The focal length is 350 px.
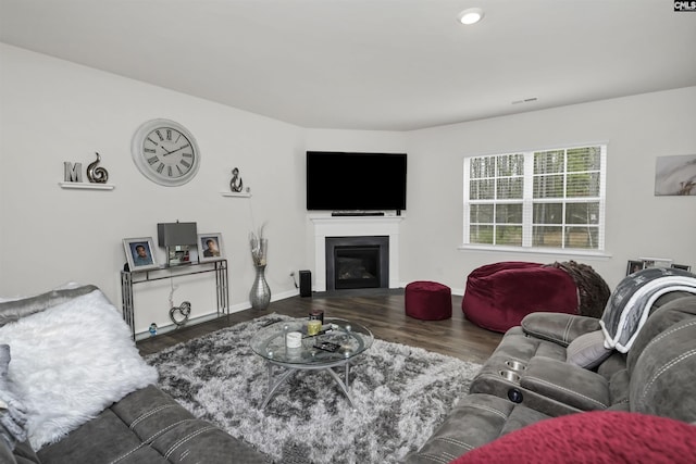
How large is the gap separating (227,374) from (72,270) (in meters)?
1.78

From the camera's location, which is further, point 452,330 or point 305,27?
point 452,330

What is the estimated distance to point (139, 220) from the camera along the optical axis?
11.7ft

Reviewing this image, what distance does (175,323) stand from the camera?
12.3 feet

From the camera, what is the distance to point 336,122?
16.6ft

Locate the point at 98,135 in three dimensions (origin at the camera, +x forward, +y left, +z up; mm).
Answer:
(3225, 2322, 900)

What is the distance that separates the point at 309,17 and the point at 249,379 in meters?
2.60

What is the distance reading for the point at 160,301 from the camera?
3.72 m

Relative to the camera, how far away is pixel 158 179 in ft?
12.0

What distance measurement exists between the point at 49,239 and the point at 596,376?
395cm

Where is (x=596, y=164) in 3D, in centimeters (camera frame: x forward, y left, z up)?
(431, -309, 84)

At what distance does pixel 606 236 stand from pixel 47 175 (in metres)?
5.89

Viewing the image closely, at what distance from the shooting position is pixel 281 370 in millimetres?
2699

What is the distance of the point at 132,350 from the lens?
1649mm

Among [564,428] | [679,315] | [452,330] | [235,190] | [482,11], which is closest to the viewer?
[564,428]

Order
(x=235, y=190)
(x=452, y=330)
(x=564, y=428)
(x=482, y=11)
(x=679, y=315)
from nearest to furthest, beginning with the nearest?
(x=564, y=428) → (x=679, y=315) → (x=482, y=11) → (x=452, y=330) → (x=235, y=190)

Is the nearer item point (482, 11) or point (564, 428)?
point (564, 428)

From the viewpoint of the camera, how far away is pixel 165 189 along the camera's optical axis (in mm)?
3756

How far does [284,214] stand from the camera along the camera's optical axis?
5164 mm

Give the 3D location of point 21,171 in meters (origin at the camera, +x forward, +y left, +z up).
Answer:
(2.80, 2.64, 0.49)

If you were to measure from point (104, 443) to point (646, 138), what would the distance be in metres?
5.37

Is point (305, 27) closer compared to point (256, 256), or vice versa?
point (305, 27)

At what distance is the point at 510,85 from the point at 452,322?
2.62 metres
